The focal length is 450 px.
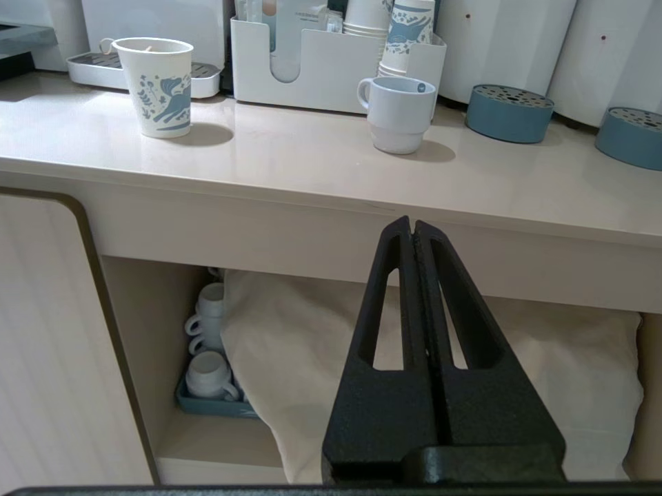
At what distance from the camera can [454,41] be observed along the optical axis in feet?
2.200

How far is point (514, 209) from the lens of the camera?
0.436 meters

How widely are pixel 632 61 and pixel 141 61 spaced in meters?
0.642

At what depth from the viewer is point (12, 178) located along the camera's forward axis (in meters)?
0.449

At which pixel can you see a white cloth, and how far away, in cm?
(552, 373), 67.7 cm

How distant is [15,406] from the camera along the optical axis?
2.107 feet

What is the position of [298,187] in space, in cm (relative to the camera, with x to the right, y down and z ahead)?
(-3.1, -5.9, 43.6)

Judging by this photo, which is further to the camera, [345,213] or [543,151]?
[543,151]

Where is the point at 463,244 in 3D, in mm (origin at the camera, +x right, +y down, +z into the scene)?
(135, -4, 445)

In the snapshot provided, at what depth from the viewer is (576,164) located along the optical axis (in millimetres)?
563

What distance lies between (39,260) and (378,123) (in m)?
0.389

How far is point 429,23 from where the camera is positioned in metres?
0.579

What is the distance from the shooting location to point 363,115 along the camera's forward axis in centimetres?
64.0

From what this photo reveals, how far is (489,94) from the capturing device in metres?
0.634

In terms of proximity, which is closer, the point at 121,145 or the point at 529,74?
the point at 121,145

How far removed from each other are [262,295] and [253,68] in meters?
0.349

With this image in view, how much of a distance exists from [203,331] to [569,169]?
630 millimetres

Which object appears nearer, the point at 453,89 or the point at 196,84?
the point at 196,84
